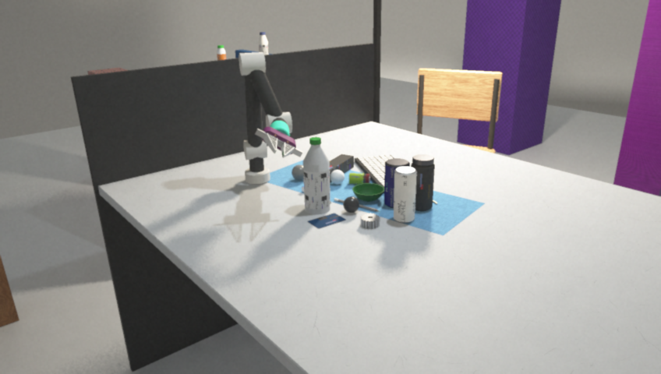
From where the picture was taken, the jar near (424, 181) is about 1.30 m away.
Taking depth into account, the jar near (424, 181) and the battery near (358, 178) are 0.26 m apart.
The distance separating the spot at (121, 209) and the can near (404, 194) is roughly 0.78 m.
